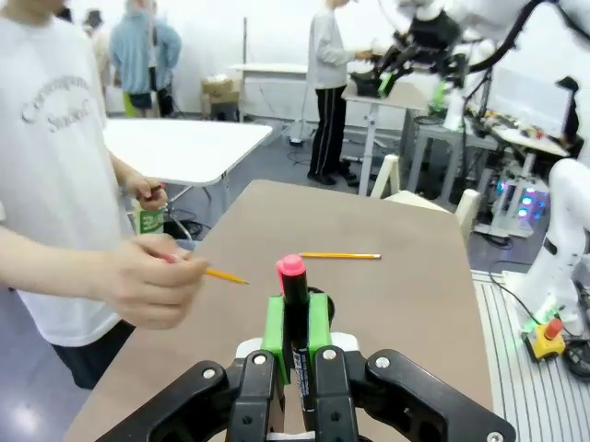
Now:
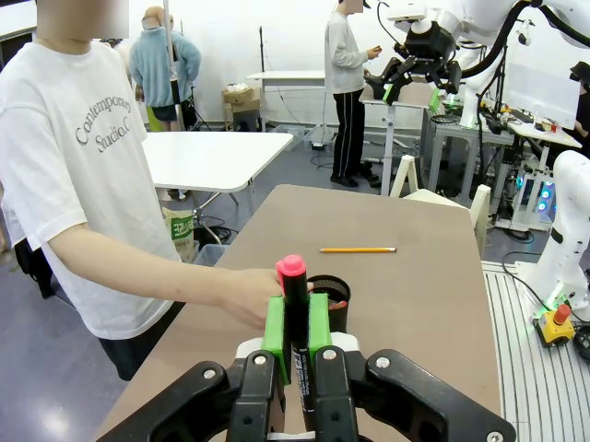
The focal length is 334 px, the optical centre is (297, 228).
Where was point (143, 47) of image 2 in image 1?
[123, 31]
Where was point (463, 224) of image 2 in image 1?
[452, 229]
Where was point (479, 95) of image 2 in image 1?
[466, 98]
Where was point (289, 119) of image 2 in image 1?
[268, 113]
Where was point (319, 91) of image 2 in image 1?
[300, 86]
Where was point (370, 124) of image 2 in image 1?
[350, 122]
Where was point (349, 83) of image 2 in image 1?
[332, 79]
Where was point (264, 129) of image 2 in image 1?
[241, 122]
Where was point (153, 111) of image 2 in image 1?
[130, 98]
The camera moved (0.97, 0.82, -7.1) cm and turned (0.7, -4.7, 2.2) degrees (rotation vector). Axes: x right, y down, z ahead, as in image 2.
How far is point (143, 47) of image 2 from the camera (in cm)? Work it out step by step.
In image 1: (123, 31)
Lens distortion: too large to triangulate
Depth ≈ 227.9 cm
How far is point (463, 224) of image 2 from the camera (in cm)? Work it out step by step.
In image 1: (452, 229)
Lens distortion: too large to triangulate
Depth ≈ 84.7 cm
